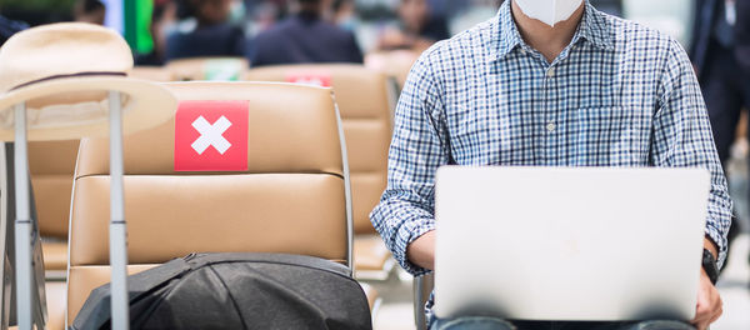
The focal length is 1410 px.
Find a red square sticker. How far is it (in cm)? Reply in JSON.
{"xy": [211, 136], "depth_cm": 242.6}
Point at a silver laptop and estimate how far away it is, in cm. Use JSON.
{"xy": [570, 241], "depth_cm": 185.8}
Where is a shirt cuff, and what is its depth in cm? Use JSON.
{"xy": [408, 239], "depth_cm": 220.7}
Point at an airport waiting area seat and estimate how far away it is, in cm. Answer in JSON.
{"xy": [216, 196], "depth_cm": 241.6}
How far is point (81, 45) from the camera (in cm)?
199.5
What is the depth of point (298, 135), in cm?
244.2
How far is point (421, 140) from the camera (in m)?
2.296
